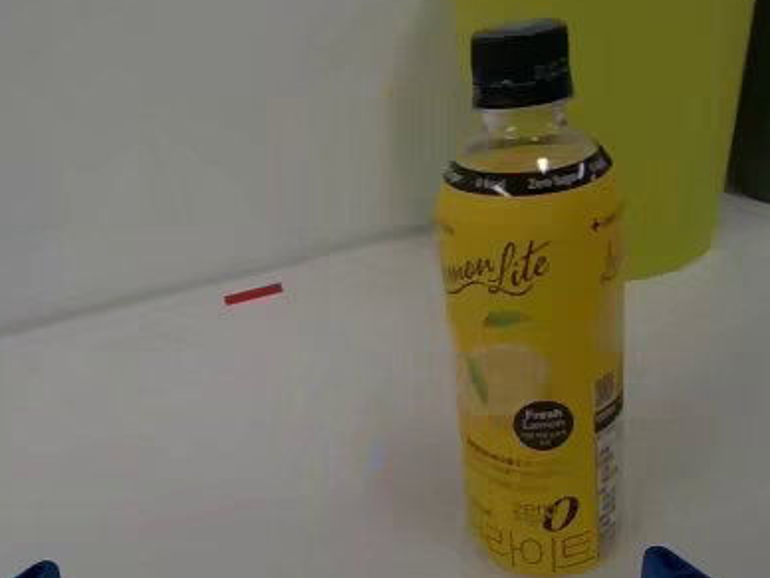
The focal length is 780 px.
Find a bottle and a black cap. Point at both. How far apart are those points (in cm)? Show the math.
Bottle: at (530, 229), depth ≈ 24.1 cm
Black cap: at (528, 62), depth ≈ 23.1 cm
Difference across the image ≈ 4.8 cm
Depth difference = 24.1 - 23.1 = 1.0 cm
Straight-line distance = √(difference across the image² + depth difference²) = √(4.8² + 1.0²) = 4.9 cm
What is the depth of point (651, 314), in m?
0.48
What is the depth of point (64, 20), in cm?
53.4
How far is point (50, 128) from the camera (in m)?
0.57
